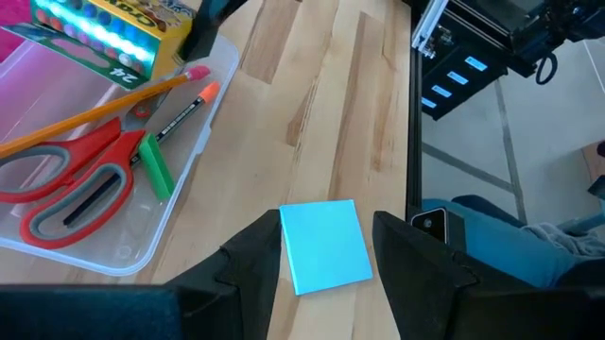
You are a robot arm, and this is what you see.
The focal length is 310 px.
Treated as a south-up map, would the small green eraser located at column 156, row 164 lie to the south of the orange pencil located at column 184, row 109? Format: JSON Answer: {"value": "no"}
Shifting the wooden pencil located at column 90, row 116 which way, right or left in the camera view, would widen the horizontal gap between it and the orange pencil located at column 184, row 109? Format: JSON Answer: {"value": "left"}
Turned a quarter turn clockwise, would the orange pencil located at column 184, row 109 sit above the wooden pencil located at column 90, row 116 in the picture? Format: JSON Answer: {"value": "no"}
